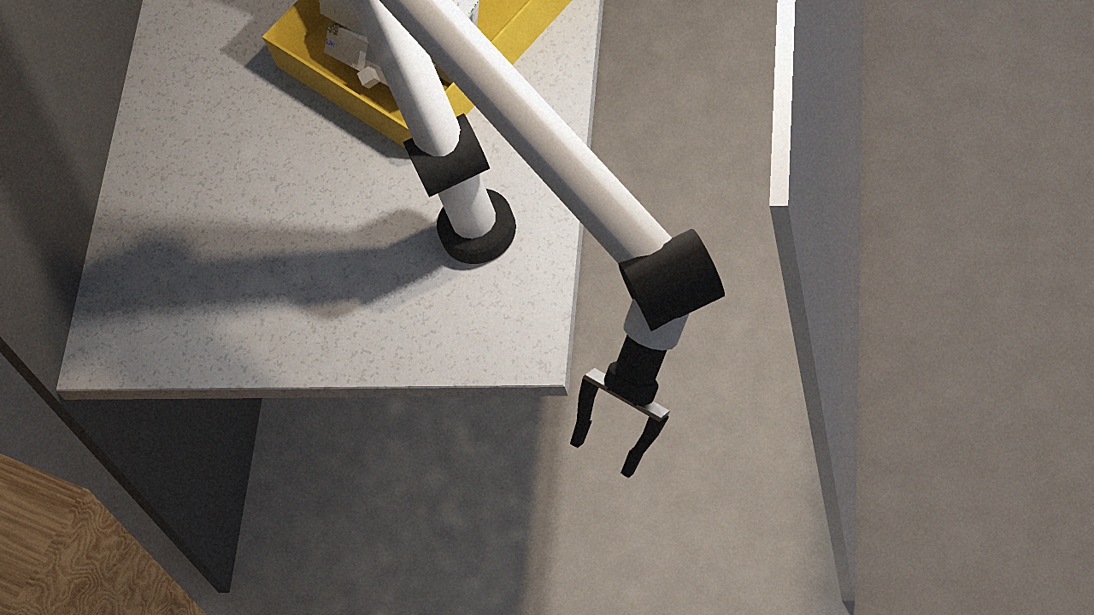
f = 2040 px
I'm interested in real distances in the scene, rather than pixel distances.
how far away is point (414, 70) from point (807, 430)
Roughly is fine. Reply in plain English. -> Going straight from point (807, 430) to point (414, 70) covers 1.2 m.
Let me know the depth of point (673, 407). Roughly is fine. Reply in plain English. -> Point (673, 407) is at a depth of 3.5 m.
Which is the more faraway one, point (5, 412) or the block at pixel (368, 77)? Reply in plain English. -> Of point (5, 412) and the block at pixel (368, 77), the one sitting further away is point (5, 412).
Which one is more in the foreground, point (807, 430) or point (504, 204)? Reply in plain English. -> Of point (807, 430) and point (504, 204), the shallower in depth is point (504, 204).
